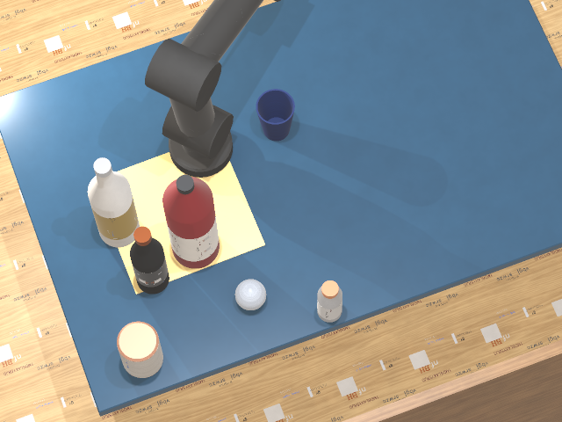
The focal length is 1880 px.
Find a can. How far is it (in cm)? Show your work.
Pixel: (140, 349)
Edge pixels: (120, 356), (159, 343)
Size in pixels = √((159 − 120)² + (356 − 343)²) = 41 px
True size ≈ 7.2 cm
Distance = focal length × true size ÷ size in pixels = 1880 × 7.2 ÷ 41 = 330.1 cm
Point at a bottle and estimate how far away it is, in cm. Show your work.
Pixel: (329, 301)
Edge pixels: (317, 301), (342, 301)
Size in pixels = 342 − 317 = 25 px
True size ≈ 4.4 cm
Distance = focal length × true size ÷ size in pixels = 1880 × 4.4 ÷ 25 = 330.9 cm
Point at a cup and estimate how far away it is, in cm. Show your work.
Pixel: (276, 113)
Edge pixels: (269, 89), (285, 136)
Size in pixels = √((285 − 269)² + (136 − 89)²) = 50 px
True size ≈ 9.5 cm
Distance = focal length × true size ÷ size in pixels = 1880 × 9.5 ÷ 50 = 357.2 cm
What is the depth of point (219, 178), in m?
3.525
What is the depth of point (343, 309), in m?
3.429
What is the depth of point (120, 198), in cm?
329.5
